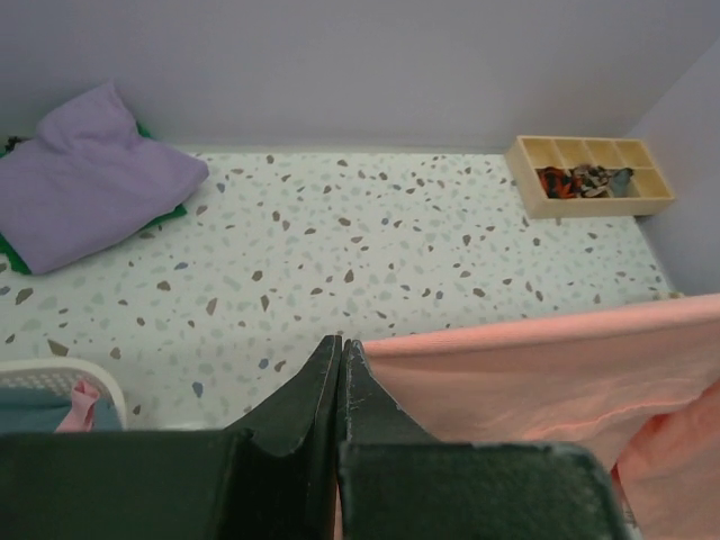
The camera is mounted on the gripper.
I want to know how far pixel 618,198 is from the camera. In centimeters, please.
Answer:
It's about 83.6 cm away.
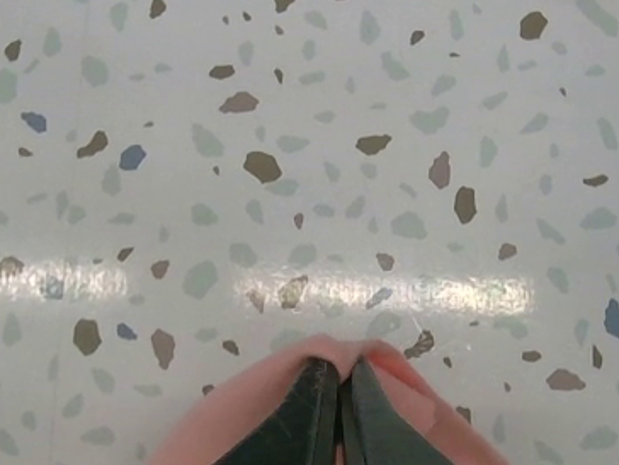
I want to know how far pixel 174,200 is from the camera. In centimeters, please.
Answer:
It's about 36.8 cm away.
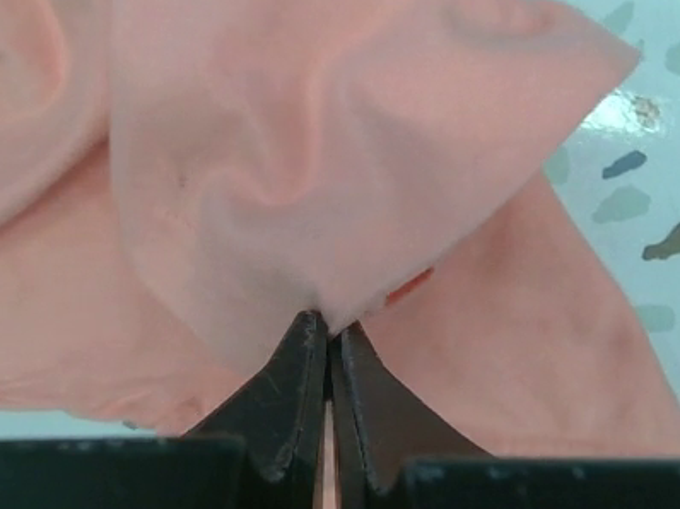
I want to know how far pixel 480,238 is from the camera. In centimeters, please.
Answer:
It's about 24.6 cm away.
